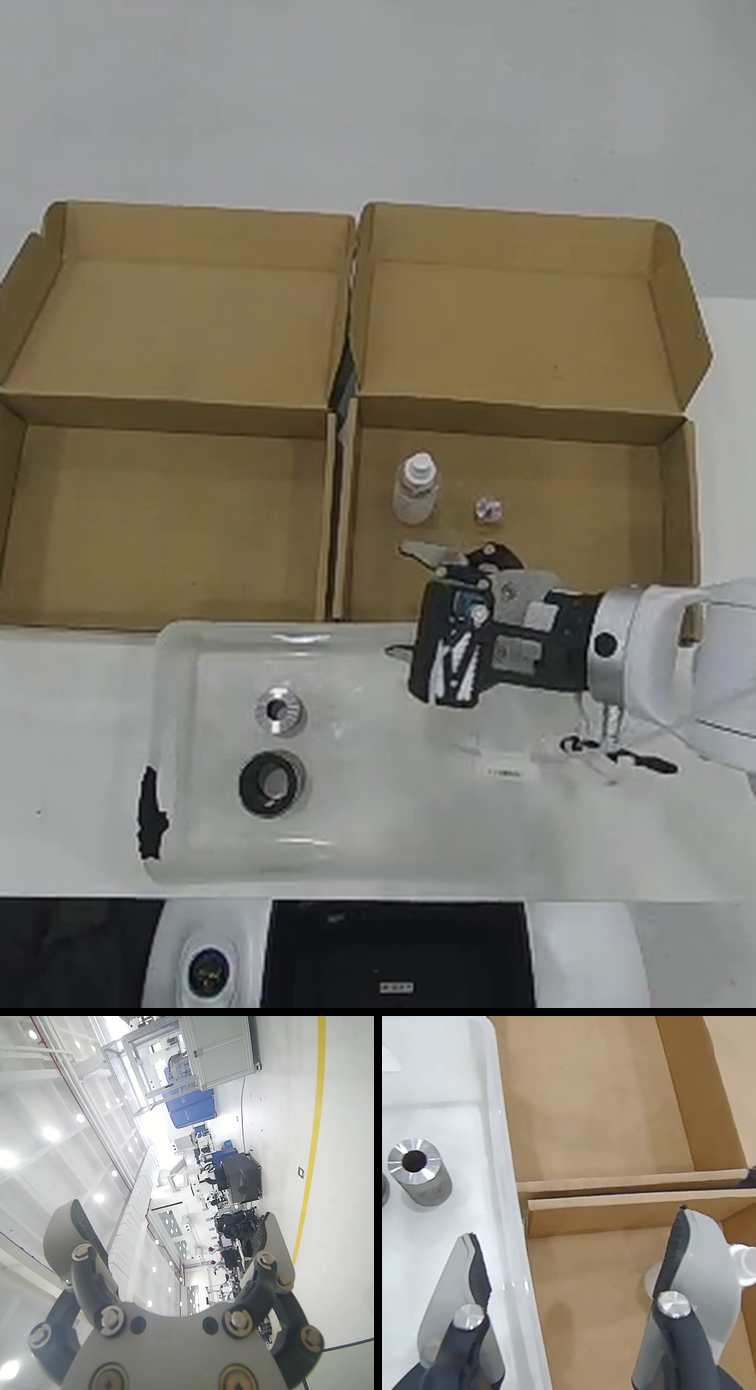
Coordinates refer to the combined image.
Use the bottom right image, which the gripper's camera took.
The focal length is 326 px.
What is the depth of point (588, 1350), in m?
0.279
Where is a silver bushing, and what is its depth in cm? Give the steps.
Pixel: (420, 1172)
Edge pixels: (399, 1185), (441, 1160)
Size in pixels = sqrt((441 - 399)^2 + (1185 - 1160)^2) = 49 px
True size: about 3.5 cm
Depth = focal length * true size / size in pixels = 326 * 3.5 / 49 = 23.3 cm
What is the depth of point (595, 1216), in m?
0.265
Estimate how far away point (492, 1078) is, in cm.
22.1
